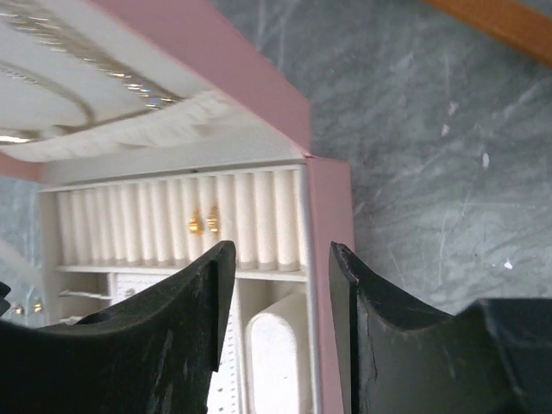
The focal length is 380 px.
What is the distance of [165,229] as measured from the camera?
26.1 cm

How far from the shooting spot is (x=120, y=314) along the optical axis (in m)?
0.083

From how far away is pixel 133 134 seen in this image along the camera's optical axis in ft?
0.667

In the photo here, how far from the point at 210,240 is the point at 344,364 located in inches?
5.84

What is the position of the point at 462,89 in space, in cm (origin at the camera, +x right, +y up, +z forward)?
(12.0, 7.5, 23.2)

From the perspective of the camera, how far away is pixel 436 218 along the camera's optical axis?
245mm

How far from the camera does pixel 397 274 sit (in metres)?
0.259

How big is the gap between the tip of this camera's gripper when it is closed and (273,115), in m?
0.061

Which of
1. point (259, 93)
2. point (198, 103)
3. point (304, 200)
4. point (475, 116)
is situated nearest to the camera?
point (259, 93)

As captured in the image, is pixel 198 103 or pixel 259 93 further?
pixel 198 103

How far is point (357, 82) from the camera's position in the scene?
0.263m

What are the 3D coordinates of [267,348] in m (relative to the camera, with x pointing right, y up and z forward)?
(-0.004, -0.079, 0.210)

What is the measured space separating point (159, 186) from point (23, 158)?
0.307ft

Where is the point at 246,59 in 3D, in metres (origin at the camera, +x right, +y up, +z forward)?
(-0.012, 0.058, 0.147)

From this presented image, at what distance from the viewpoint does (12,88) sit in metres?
0.177

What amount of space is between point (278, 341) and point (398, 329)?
158mm

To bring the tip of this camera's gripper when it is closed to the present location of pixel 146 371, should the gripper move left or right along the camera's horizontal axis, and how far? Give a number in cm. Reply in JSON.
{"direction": "left", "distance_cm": 2.5}

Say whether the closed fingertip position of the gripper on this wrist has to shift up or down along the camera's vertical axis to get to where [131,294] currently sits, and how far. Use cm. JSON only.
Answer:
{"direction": "down", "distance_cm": 4.4}

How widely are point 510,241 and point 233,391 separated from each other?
0.196 meters

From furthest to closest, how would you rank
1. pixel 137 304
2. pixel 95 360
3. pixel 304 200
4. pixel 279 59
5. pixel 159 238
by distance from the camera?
1. pixel 279 59
2. pixel 159 238
3. pixel 304 200
4. pixel 137 304
5. pixel 95 360

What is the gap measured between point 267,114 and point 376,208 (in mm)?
132

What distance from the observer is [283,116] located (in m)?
0.173

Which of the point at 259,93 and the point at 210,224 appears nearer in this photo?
the point at 259,93

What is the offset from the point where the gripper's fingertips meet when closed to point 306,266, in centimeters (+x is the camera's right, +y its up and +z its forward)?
(1.5, -1.4, 5.4)

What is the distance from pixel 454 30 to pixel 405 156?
0.085 meters

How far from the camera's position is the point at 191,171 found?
0.802 ft

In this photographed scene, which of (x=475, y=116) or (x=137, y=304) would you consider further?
(x=475, y=116)
